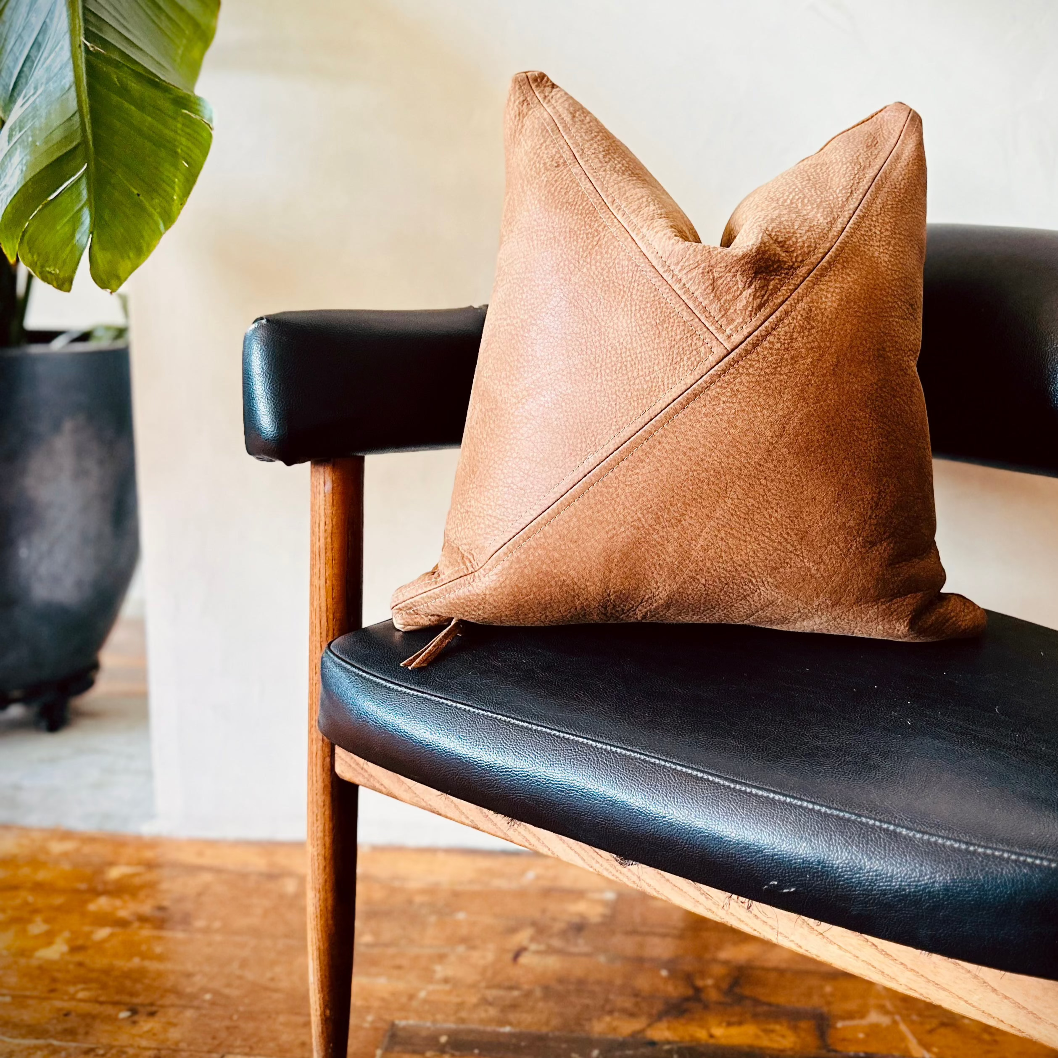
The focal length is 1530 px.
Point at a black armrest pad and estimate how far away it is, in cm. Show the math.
Location: (357, 382)
Edges: (242, 399), (475, 363)
Apparent span = √((475 − 242)² + (399 − 363)²) = 236 px
Physical span ≈ 18.6 cm
Distance = focal length × physical span ÷ apparent span = 1530 × 18.6 ÷ 236 = 120.6 cm
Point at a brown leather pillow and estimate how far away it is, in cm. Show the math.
Location: (697, 399)
Edges: (629, 619), (871, 115)
Apparent span = √((871 − 629)² + (619 − 115)²) = 559 px
Physical span ≈ 41.9 cm
Distance = focal length × physical span ÷ apparent span = 1530 × 41.9 ÷ 559 = 114.7 cm
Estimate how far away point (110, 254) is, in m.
1.364
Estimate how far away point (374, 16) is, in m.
1.547
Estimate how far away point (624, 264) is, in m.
1.140
